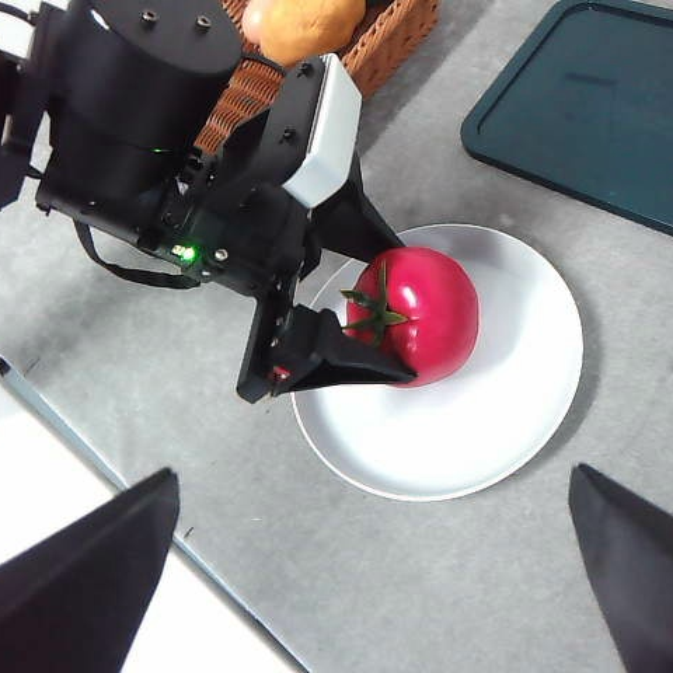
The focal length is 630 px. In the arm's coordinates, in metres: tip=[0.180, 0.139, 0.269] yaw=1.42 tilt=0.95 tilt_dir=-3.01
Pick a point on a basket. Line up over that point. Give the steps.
Basket: pixel (393, 31)
Where the gripper would land: (548, 623)
Gap right in the picture ~ -0.052 m
Gap up in the picture ~ 0.410 m
Picture right, in the arm's axes = (cos(yaw), sin(yaw)) = (cos(1.42), sin(1.42)) = (0.150, 0.989)
Picture up, in the arm's axes = (-sin(yaw), cos(yaw)) = (-0.989, 0.150)
Move = gap right * picture right + gap up * picture up = -0.052 * (0.150, 0.989) + 0.410 * (-0.989, 0.150) = (-0.413, 0.010) m
Target = tip + move = (0.180, 0.139) + (-0.413, 0.010) = (-0.233, 0.149) m
Length of the move = sqrt((-0.413)**2 + 0.010**2) = 0.413 m
Lined up to begin with (within 0.02 m)? 0.413 >= 0.02, so no
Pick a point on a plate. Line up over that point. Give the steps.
Plate: pixel (442, 440)
Where the gripper would land: (548, 623)
Gap right in the picture ~ -0.047 m
Gap up in the picture ~ 0.100 m
Picture right, in the arm's axes = (cos(yaw), sin(yaw)) = (cos(1.42), sin(1.42)) = (0.150, 0.989)
Picture up, in the arm's axes = (-sin(yaw), cos(yaw)) = (-0.989, 0.150)
Move = gap right * picture right + gap up * picture up = -0.047 * (0.150, 0.989) + 0.100 * (-0.989, 0.150) = (-0.106, -0.031) m
Target = tip + move = (0.180, 0.139) + (-0.106, -0.031) = (0.074, 0.108) m
Length of the move = sqrt((-0.106)**2 + (-0.031)**2) = 0.110 m
Lined up to begin with (within 0.02 m)? 0.110 >= 0.02, so no
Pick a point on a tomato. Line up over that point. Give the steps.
Tomato: pixel (411, 300)
Where the gripper would land: (548, 623)
Gap right in the picture ~ -0.037 m
Gap up in the picture ~ 0.146 m
Picture right, in the arm's axes = (cos(yaw), sin(yaw)) = (cos(1.42), sin(1.42)) = (0.150, 0.989)
Picture up, in the arm's axes = (-sin(yaw), cos(yaw)) = (-0.989, 0.150)
Move = gap right * picture right + gap up * picture up = -0.037 * (0.150, 0.989) + 0.146 * (-0.989, 0.150) = (-0.150, -0.015) m
Target = tip + move = (0.180, 0.139) + (-0.150, -0.015) = (0.030, 0.124) m
Length of the move = sqrt((-0.150)**2 + (-0.015)**2) = 0.151 m
Lined up to begin with (within 0.02 m)? 0.151 >= 0.02, so no
